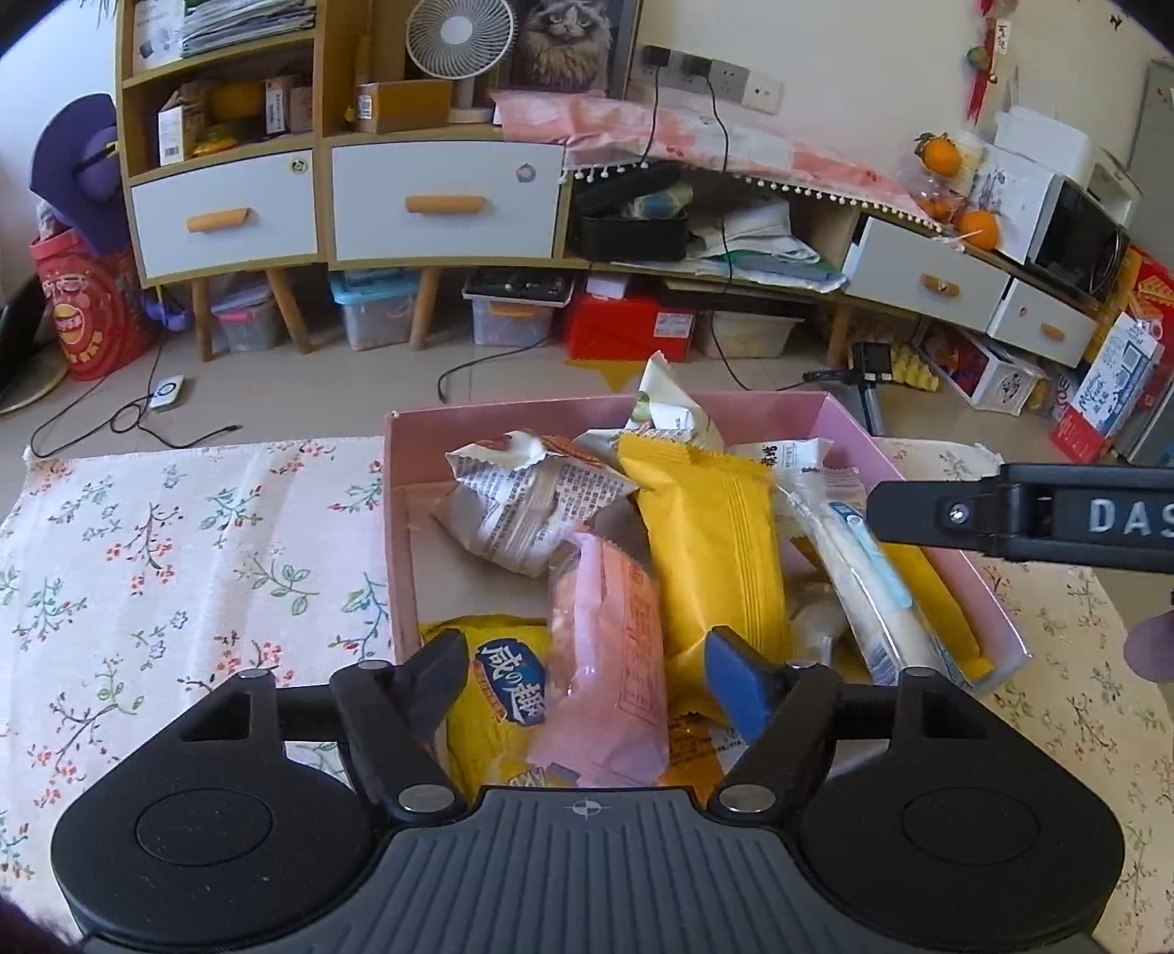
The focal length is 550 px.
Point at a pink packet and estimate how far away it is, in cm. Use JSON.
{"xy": [605, 726], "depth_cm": 14.1}
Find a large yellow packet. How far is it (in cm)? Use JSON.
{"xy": [703, 505], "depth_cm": 19.3}
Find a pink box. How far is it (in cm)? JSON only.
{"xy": [438, 581], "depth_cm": 22.4}
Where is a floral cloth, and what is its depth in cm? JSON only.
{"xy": [152, 574], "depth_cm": 20.1}
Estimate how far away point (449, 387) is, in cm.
87.5
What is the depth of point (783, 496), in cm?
21.0
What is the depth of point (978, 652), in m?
0.196
